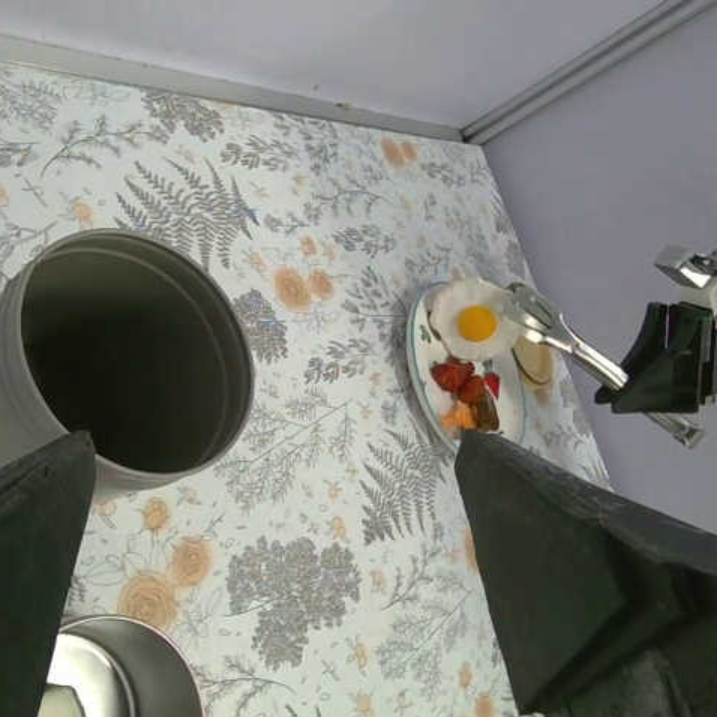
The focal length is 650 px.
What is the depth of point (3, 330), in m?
0.225
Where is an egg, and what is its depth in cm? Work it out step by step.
Pixel: (477, 336)
Edge pixels: (462, 279), (482, 359)
Size in pixels = √((482 - 462)² + (359 - 279)²) = 82 px
Actual size ≈ 8.8 cm
Distance = focal length × actual size / size in pixels = 650 × 8.8 / 82 = 69.8 cm
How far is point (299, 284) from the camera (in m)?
0.570
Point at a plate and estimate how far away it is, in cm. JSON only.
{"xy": [423, 348], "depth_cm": 65.2}
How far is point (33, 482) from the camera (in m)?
0.113
